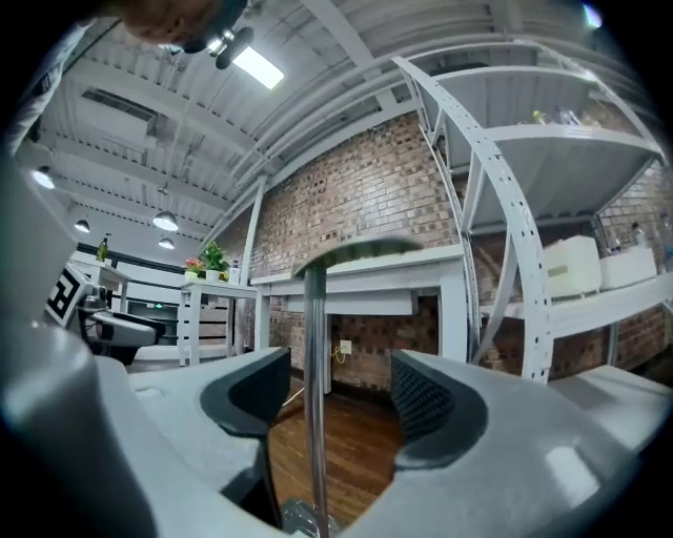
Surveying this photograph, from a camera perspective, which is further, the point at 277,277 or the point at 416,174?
the point at 416,174

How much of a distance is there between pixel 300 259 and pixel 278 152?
1.541 metres

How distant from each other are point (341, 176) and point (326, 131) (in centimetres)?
98.5

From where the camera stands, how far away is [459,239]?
74.5 centimetres

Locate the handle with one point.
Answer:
(315, 398)

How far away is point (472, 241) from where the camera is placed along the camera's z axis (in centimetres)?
68.6

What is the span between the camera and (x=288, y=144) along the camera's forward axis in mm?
1635

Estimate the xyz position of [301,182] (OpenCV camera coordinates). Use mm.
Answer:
(-431, -1047, 1723)

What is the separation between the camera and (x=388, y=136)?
3.760ft

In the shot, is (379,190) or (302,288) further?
(379,190)

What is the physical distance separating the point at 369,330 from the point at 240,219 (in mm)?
3034

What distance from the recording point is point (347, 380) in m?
0.943

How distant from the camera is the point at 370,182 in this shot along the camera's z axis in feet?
3.805

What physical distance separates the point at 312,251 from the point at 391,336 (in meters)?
0.916

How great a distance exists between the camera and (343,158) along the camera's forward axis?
4.613 feet

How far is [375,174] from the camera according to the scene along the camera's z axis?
1144 millimetres

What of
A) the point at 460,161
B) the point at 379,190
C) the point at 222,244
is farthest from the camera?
the point at 222,244

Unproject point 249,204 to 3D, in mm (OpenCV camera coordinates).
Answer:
(-1600, -1201, 2559)
